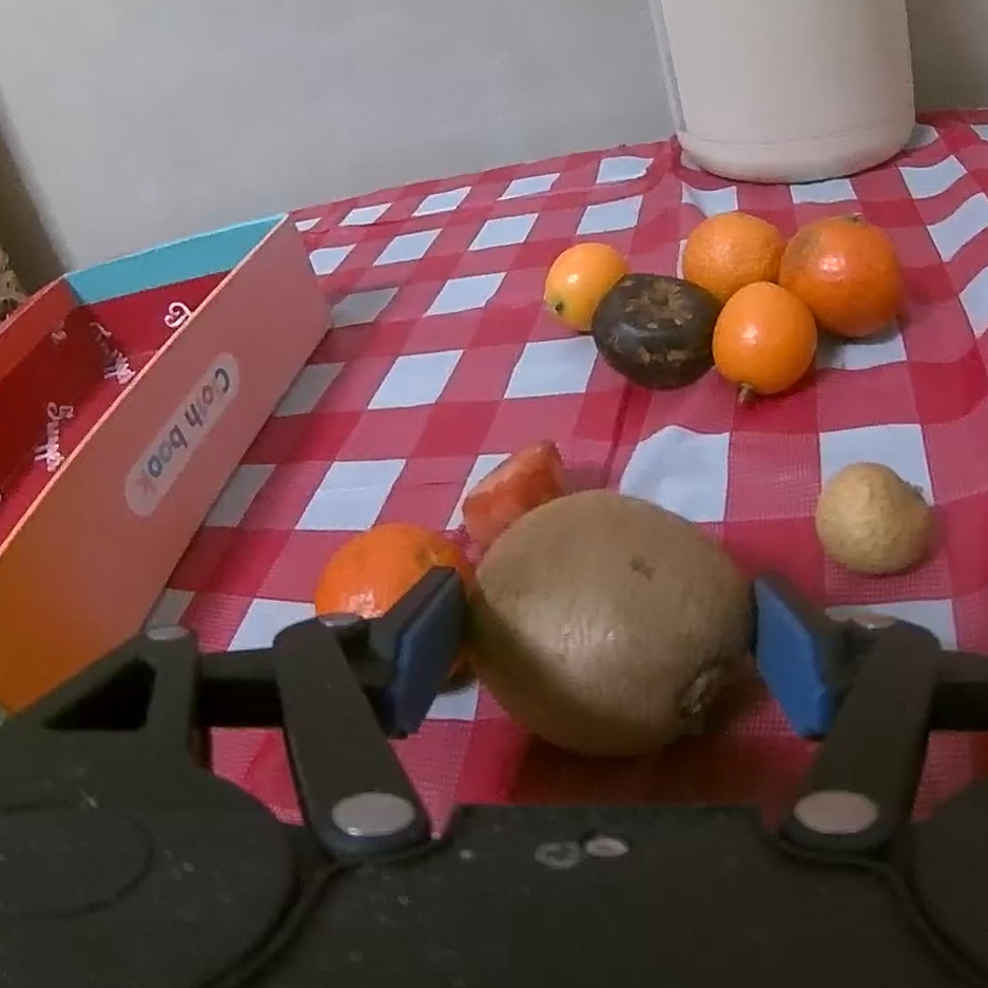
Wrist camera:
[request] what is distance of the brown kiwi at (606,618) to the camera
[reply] 0.121 metres
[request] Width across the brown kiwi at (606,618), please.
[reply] 0.046 metres
